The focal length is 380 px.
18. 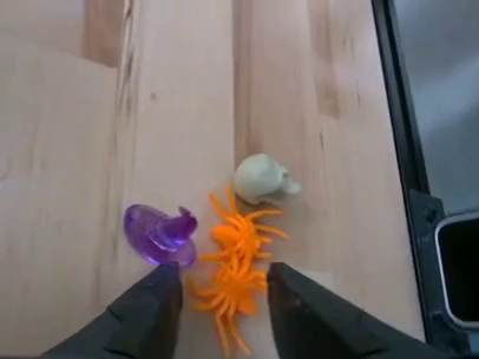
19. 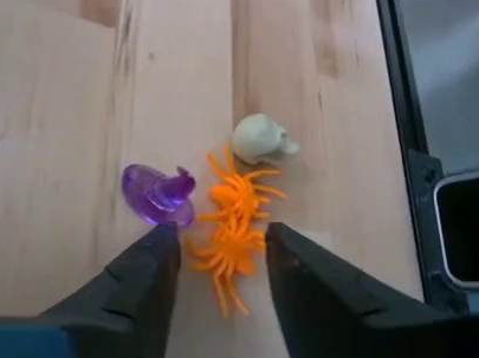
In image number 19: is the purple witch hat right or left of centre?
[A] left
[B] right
A
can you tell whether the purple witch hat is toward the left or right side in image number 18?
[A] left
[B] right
A
